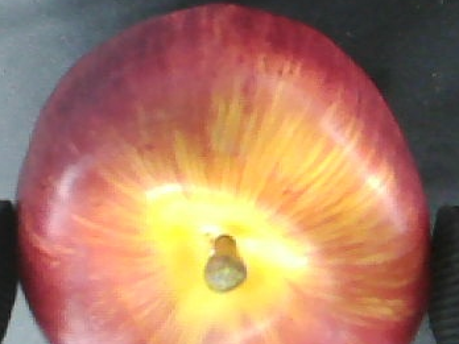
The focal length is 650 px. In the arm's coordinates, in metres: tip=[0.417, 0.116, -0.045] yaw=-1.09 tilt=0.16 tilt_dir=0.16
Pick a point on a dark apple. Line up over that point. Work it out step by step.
Dark apple: at (224, 222)
Going straight down, the gripper lands at: (232, 251)
Error right in the picture ≈ -0.002 m
Error up in the picture ≈ 0.013 m
Picture right, in the arm's axes = (cos(yaw), sin(yaw)) = (cos(-1.09), sin(-1.09)) = (0.462, -0.887)
Picture up, in the arm's axes = (-sin(yaw), cos(yaw)) = (0.887, 0.462)
Move = error right × picture right + error up × picture up = -0.002 × (0.462, -0.887) + 0.013 × (0.887, 0.462) = (0.011, 0.008) m
Target = tip + move = (0.417, 0.116) + (0.011, 0.008) = (0.428, 0.124) m
Distance to move = √(0.011² + 0.008²) = 0.014 m
Lined up before the move (within 0.02 m)? 0.014 < 0.02, so yes
